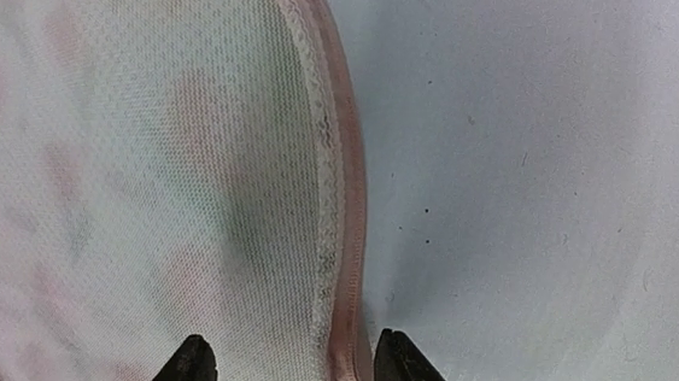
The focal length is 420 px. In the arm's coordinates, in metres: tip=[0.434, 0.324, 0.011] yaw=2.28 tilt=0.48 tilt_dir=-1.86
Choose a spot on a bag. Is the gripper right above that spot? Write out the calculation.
Bag: at (142, 171)
Where the gripper would land: (304, 339)
Offset right in the picture ≈ -0.043 m
Offset up in the picture ≈ 0.044 m
Picture right, in the arm's axes = (cos(yaw), sin(yaw)) = (cos(2.28), sin(2.28)) = (-0.651, 0.759)
Picture up, in the arm's axes = (-sin(yaw), cos(yaw)) = (-0.759, -0.651)
Move = offset right × picture right + offset up × picture up = -0.043 × (-0.651, 0.759) + 0.044 × (-0.759, -0.651) = (-0.005, -0.061) m
Target = tip + move = (0.434, 0.324) + (-0.005, -0.061) = (0.429, 0.263) m
Distance to move = √((-0.005)² + (-0.061)²) = 0.061 m
Lined up (within 0.02 m)? 0.061 ≥ 0.02, so no
